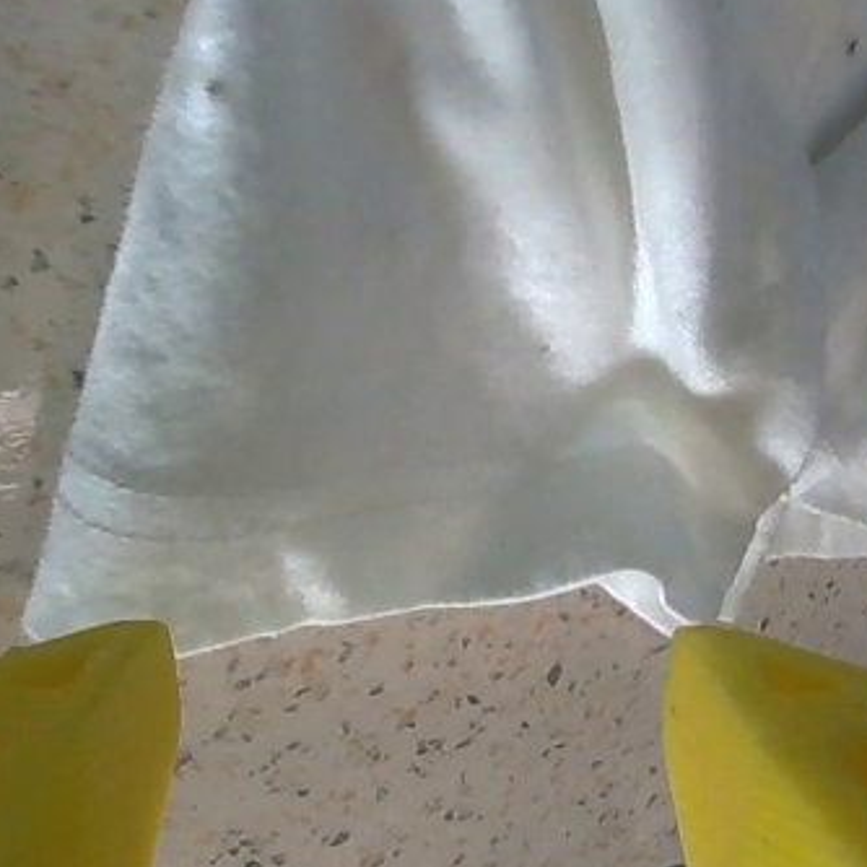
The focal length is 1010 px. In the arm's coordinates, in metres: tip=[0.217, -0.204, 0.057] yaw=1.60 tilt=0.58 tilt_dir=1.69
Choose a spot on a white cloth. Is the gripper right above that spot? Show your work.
White cloth: at (673, 149)
Going straight down, the gripper lands at: (217, 444)
Offset right in the image ≈ 0.064 m
Offset up in the image ≈ 0.032 m
Image right, in the arm's axes = (cos(yaw), sin(yaw)) = (cos(1.60), sin(1.60)) = (-0.029, 1.000)
Image up, in the arm's axes = (-sin(yaw), cos(yaw)) = (-1.000, -0.029)
Move = offset right * image right + offset up * image up = 0.064 * (-0.029, 1.000) + 0.032 * (-1.000, -0.029) = (-0.034, 0.063) m
New position = tip + move = (0.217, -0.204) + (-0.034, 0.063) = (0.183, -0.141) m
Distance to move = sqrt((-0.034)^2 + 0.063^2) = 0.072 m
Lined up (within 0.02 m)? 0.072 >= 0.02, so no
